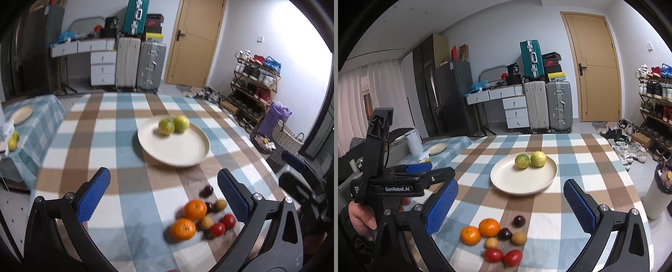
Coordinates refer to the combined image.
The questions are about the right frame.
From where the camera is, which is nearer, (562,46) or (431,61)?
(562,46)

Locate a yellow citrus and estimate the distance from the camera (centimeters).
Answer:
(538, 159), 38.3 centimeters

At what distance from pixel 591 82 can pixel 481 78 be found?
205.3cm

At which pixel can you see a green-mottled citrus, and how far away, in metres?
[522,161], 0.388 metres

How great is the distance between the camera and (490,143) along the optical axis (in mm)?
662

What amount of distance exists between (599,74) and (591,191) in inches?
92.15

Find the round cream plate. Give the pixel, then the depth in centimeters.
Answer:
(523,178), 36.8 centimeters

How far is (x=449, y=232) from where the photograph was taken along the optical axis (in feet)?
0.72

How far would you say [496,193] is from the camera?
332 millimetres

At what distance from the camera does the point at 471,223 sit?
9.73 inches

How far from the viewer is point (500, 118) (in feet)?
8.03

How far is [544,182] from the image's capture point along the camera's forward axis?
13.08 inches

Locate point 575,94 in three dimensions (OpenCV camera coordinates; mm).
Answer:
(1132, -888, 1914)

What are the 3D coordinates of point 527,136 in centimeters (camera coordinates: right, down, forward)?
(8.5, -4.0, 66.0)

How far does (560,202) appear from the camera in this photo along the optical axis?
264 millimetres

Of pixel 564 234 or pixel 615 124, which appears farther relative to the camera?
pixel 615 124

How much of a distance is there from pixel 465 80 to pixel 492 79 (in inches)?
19.69

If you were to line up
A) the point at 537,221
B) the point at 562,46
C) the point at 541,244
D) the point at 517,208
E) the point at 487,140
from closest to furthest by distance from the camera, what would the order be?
the point at 541,244 < the point at 537,221 < the point at 517,208 < the point at 487,140 < the point at 562,46

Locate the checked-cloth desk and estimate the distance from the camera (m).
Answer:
(573,146), 0.485 m

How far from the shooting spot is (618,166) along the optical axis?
30.6 centimetres

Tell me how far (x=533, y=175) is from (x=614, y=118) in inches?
98.81
